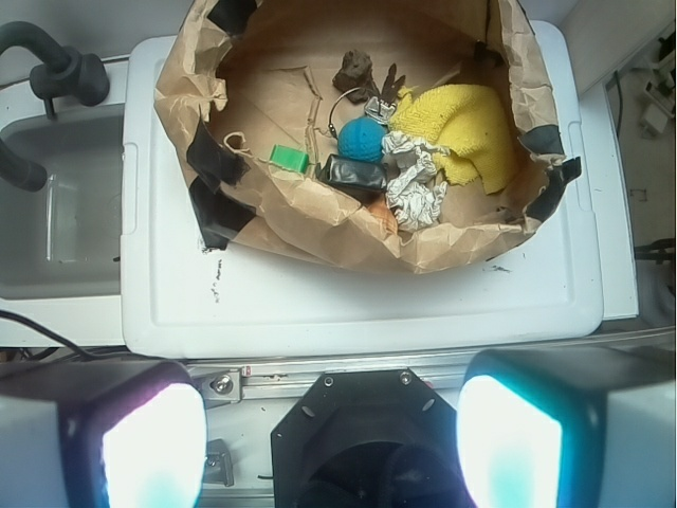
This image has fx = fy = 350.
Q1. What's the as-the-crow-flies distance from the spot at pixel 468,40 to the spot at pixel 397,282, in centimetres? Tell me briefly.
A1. 21.9 centimeters

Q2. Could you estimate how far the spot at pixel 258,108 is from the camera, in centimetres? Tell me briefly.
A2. 30.9 centimeters, roughly.

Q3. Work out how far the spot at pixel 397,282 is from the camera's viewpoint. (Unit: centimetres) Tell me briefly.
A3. I'd say 29.2 centimeters.

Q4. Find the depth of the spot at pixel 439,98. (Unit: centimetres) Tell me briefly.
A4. It's about 27.4 centimeters away.

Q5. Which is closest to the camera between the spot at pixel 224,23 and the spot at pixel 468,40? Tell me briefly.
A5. the spot at pixel 224,23

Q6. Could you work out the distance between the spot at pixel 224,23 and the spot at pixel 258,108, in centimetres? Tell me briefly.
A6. My estimate is 9.4 centimeters.

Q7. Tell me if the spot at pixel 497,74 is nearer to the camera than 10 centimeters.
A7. No.

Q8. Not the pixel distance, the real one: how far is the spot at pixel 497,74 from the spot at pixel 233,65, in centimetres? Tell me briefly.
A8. It's about 22.8 centimeters.

